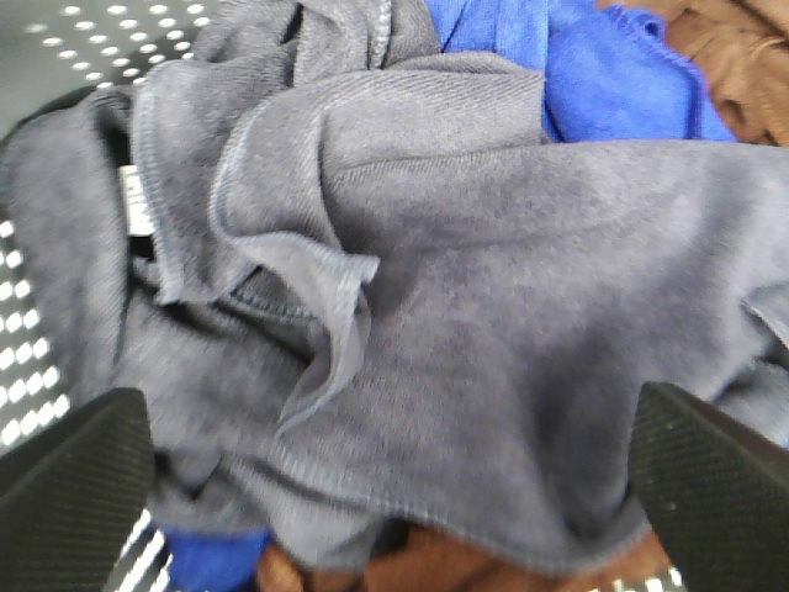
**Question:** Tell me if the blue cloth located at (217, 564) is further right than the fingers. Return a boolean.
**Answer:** False

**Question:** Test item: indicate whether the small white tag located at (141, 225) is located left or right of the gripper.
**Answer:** left

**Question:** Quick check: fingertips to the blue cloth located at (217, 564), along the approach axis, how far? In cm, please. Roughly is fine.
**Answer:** 7

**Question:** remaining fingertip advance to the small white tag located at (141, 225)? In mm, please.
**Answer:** 106

